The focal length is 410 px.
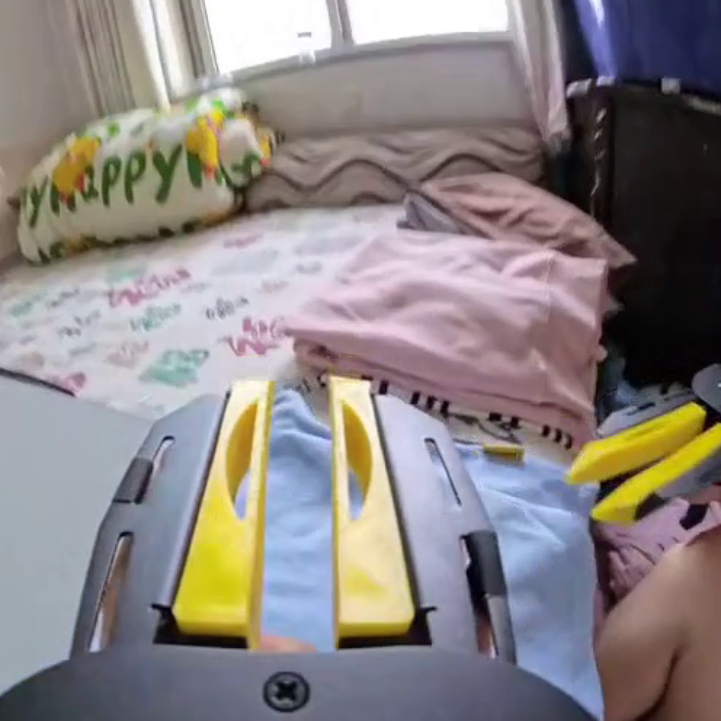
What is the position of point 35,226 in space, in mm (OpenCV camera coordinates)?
(-1260, -552, 1226)

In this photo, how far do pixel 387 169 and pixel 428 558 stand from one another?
1340mm

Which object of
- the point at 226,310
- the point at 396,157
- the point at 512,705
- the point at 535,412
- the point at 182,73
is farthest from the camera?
the point at 182,73

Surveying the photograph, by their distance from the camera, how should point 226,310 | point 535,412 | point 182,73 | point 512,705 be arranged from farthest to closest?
1. point 182,73
2. point 226,310
3. point 535,412
4. point 512,705

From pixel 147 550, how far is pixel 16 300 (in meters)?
1.460

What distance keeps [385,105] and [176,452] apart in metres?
1.677

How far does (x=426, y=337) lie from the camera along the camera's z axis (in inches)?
18.77

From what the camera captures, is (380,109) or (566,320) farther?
(380,109)

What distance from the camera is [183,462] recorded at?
83 mm

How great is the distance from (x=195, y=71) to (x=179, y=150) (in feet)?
3.211

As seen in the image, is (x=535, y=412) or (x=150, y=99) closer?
(x=535, y=412)

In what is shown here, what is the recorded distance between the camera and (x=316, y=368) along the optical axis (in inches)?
21.59

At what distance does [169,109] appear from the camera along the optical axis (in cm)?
128.1

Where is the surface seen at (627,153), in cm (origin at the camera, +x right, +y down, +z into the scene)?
(61.5, -45.8, 75.6)

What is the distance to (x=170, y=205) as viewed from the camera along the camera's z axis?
122.2 centimetres

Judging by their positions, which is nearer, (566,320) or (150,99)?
(566,320)

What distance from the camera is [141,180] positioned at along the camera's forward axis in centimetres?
117.2

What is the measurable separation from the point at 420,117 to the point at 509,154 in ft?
1.432

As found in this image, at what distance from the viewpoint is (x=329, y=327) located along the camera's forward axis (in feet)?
1.647

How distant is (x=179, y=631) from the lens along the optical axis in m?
0.055

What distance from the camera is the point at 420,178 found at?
121.0 cm

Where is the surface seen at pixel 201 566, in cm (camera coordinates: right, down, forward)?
(-2.8, 3.7, 6.4)

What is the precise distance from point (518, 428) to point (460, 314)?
0.483 feet
